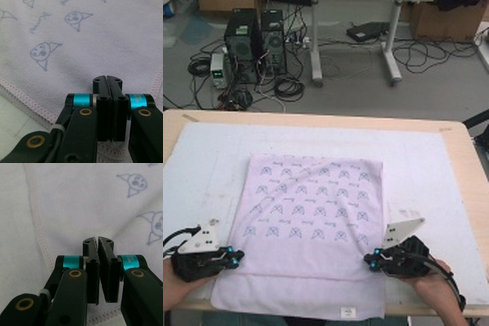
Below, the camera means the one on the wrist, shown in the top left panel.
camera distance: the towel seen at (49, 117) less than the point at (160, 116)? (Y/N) N
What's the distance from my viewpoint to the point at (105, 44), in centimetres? 14.4 centimeters
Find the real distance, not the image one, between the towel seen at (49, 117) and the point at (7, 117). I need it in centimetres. 3.9 centimeters
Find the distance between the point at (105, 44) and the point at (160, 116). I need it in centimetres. 9.2 centimeters
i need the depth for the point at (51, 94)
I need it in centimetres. 10.5 centimeters
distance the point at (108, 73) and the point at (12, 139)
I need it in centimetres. 8.4 centimeters
